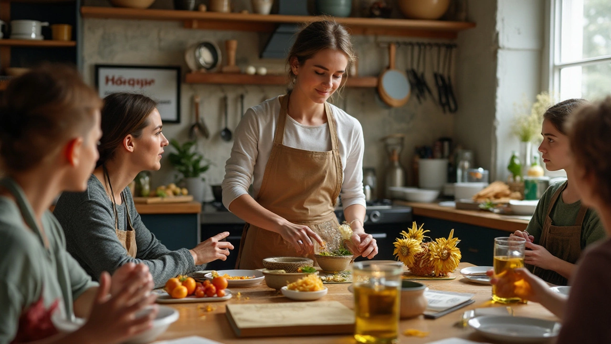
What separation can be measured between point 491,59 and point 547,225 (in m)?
2.53

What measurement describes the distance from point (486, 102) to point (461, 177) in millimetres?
598

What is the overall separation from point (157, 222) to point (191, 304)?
7.78 feet

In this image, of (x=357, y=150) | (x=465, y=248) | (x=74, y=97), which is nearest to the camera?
(x=74, y=97)

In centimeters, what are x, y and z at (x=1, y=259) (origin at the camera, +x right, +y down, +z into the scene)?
(-54, 16, 107)

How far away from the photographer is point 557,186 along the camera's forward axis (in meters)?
2.34

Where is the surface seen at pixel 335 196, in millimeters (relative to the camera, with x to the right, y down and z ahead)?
(136, 110, 2707)

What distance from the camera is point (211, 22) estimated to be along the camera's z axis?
459cm

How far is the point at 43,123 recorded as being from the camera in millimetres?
1117

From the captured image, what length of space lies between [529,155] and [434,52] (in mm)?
1271

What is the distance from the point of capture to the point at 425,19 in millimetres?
4676

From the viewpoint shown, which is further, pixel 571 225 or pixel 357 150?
pixel 357 150

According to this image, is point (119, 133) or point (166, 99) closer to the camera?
point (119, 133)

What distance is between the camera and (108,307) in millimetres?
1094

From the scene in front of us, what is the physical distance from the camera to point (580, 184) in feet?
4.09

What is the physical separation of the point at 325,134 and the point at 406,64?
2.56 meters

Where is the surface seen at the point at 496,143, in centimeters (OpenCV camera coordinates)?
(140, -21, 442)

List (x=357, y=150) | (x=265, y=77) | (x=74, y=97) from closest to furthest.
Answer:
(x=74, y=97) → (x=357, y=150) → (x=265, y=77)

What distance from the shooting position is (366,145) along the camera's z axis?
4953 millimetres

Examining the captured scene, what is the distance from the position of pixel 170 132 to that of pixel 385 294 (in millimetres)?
3642

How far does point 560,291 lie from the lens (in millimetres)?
1688

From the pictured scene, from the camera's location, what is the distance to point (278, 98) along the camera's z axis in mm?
2621

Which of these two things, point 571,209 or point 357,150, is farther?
point 357,150
